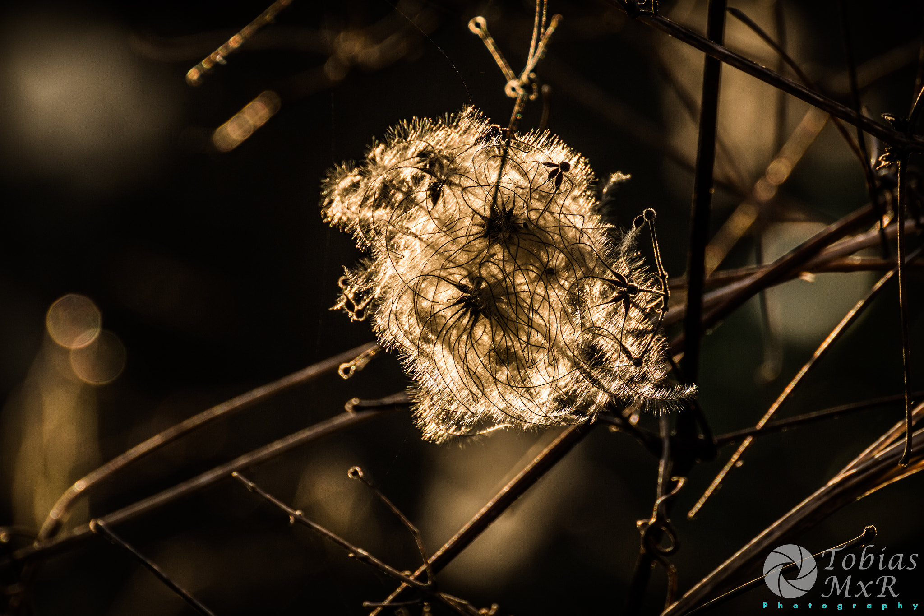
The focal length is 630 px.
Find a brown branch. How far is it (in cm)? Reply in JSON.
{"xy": [185, 428], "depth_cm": 15.2}
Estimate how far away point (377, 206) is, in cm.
10.9
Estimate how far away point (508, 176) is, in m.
0.10
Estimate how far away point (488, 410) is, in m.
0.11
